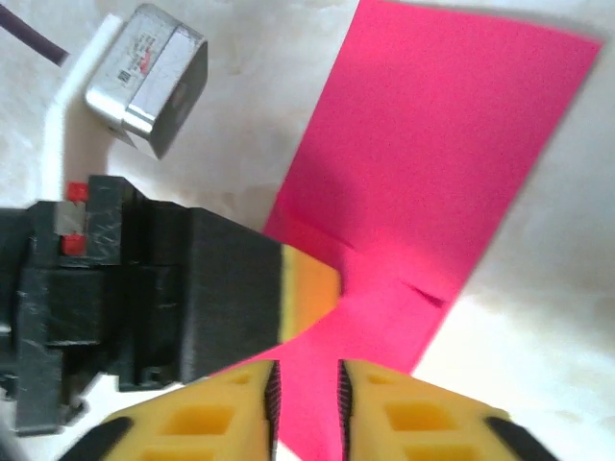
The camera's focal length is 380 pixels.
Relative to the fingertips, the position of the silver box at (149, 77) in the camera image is higher.
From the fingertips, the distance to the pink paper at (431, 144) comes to 10.0cm.
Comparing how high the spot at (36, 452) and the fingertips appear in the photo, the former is lower.
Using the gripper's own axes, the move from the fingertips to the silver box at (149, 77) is 5.5cm to the left, 6.5cm up and 7.1cm forward.
